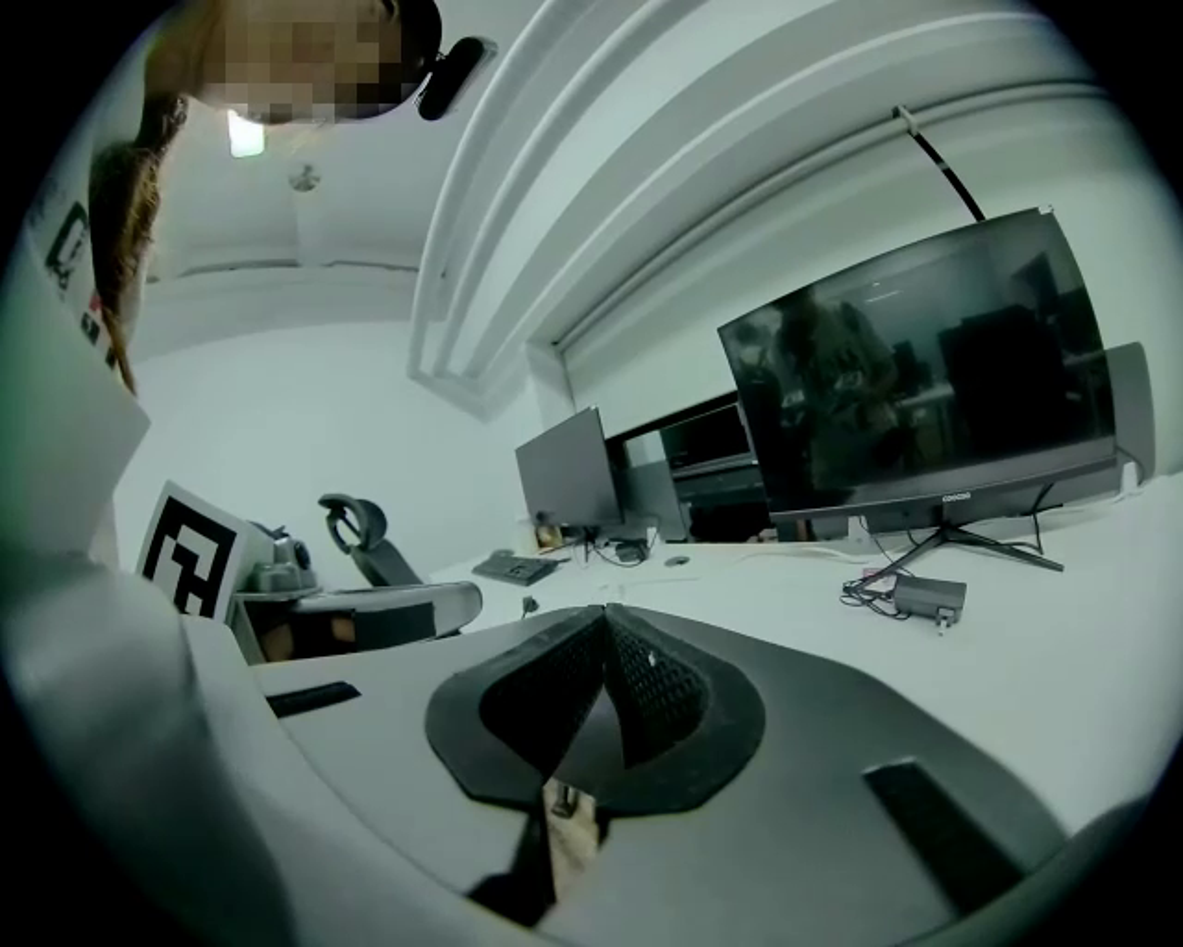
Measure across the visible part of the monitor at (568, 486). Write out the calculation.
Physical size ≈ 34.6 cm
Opposite edges: (555, 428), (578, 525)
Size in the image = √((578 − 555)² + (525 − 428)²) = 100 px
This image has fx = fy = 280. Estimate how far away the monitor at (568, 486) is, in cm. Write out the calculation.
Distance = focal length × physical size ÷ size in the image = 280 × 34.6 ÷ 100 = 96.9 cm
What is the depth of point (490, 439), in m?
1.936
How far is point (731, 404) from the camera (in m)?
0.922
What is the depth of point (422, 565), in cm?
153.9
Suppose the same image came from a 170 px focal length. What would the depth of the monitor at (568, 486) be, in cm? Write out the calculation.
Distance = focal length × physical size ÷ size in the image = 170 × 34.6 ÷ 100 = 58.8 cm
